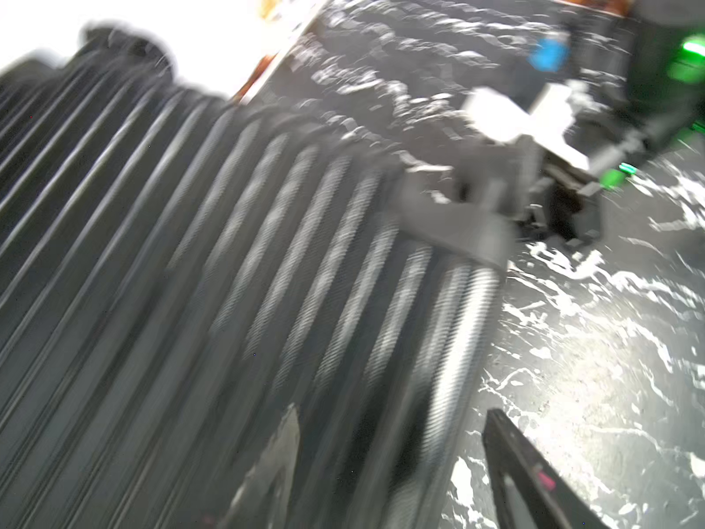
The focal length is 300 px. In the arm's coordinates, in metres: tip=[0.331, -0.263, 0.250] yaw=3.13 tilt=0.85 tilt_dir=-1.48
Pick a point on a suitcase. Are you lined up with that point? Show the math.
Suitcase: at (171, 239)
Going straight down, the gripper lands at: (404, 415)
Gap right in the picture ≈ -0.128 m
Gap up in the picture ≈ 0.083 m
Picture right, in the arm's axes = (cos(yaw), sin(yaw)) = (cos(3.13), sin(3.13)) = (-1.000, 0.012)
Picture up, in the arm's axes = (-sin(yaw), cos(yaw)) = (-0.012, -1.000)
Move = gap right * picture right + gap up * picture up = -0.128 * (-1.000, 0.012) + 0.083 * (-0.012, -1.000) = (0.127, -0.085) m
Target = tip + move = (0.331, -0.263) + (0.127, -0.085) = (0.458, -0.348) m
Length of the move = sqrt(0.127^2 + (-0.085)^2) = 0.153 m
Lined up (within 0.02 m)? 0.153 >= 0.02, so no
